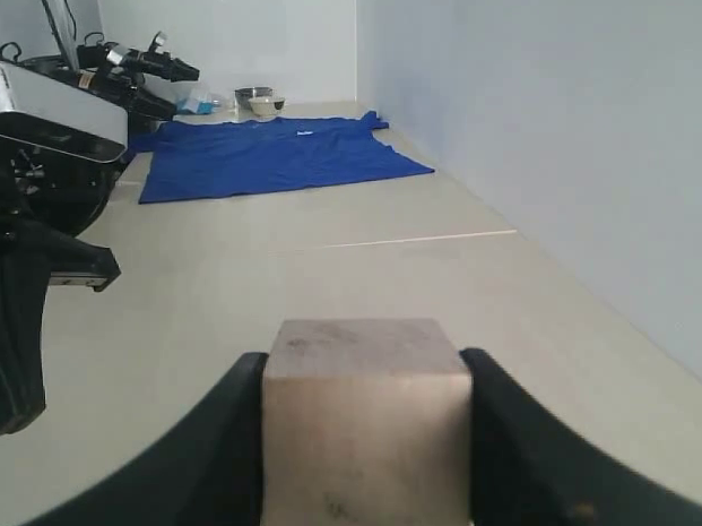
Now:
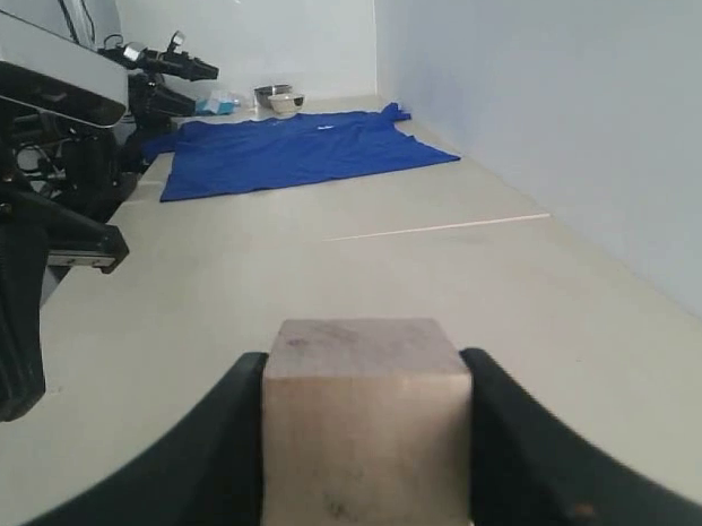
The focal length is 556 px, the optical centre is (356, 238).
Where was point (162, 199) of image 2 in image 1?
[141, 201]
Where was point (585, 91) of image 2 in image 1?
[551, 117]
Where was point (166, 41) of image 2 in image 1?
[148, 40]
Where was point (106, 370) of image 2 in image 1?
[90, 374]
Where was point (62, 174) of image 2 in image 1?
[40, 172]
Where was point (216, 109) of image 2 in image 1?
[195, 108]
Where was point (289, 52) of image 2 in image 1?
[270, 55]
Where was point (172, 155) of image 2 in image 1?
[150, 155]
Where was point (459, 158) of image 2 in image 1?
[433, 171]
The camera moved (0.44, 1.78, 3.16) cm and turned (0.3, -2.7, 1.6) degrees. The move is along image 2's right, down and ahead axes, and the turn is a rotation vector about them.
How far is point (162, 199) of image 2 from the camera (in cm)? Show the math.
In image 1: (141, 201)
Lens distortion: small
Corrected for the turn = (141, 201) rotated by (-0.3, 2.7, -1.6) degrees = (170, 210)
Parallax in y = 210 − 199 = 11 px
Pixels from centre = 210 − 238 = -28 px
Depth = (focal length × move down − pixels from centre × move ahead) / parallax = (556 × 1.78 − (-28) × 3.16) / 11 = (989.68 − (-88.48)) / 11 = 1078.16 / 11 = 98.0 cm
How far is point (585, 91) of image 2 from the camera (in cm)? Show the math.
In image 1: (551, 117)
Lens distortion: small
Corrected for the turn = (551, 117) rotated by (-0.3, 2.7, -1.6) degrees = (577, 112)
Parallax in y = 112 − 91 = 21 px
Pixels from centre = 112 − 238 = -126 px
Depth = (focal length × move down − pixels from centre × move ahead) / parallax = (556 × 1.78 − (-126) × 3.16) / 21 = (989.68 − (-398.16)) / 21 = 1387.84 / 21 = 66.1 cm
